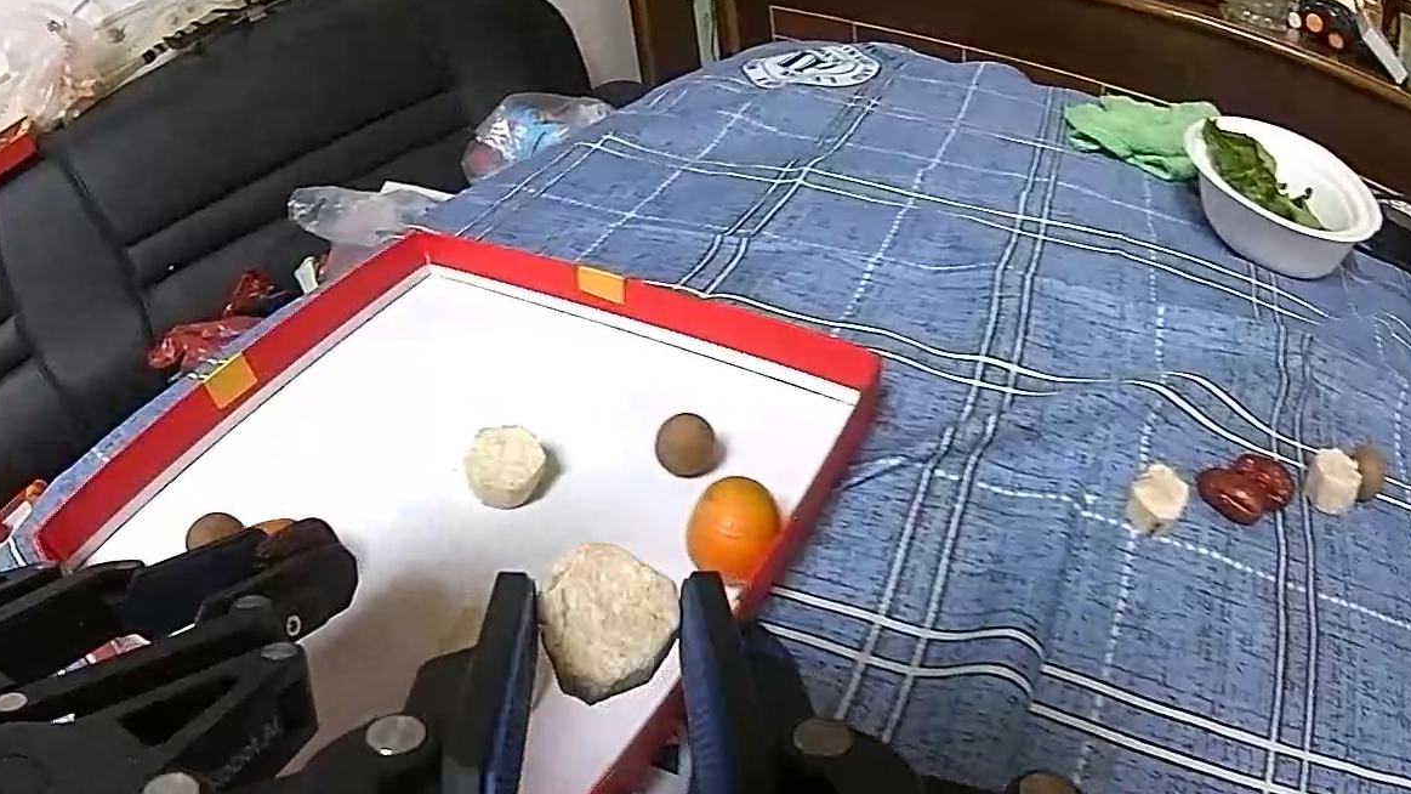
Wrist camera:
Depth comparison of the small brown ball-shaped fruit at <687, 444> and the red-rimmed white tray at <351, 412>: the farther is the red-rimmed white tray.
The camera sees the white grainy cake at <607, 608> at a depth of 11.3 centimeters.
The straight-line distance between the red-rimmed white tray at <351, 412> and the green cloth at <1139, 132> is 57.8 centimeters.
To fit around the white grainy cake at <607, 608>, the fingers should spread 2.1 centimeters.
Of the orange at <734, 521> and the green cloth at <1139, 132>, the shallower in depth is the orange.
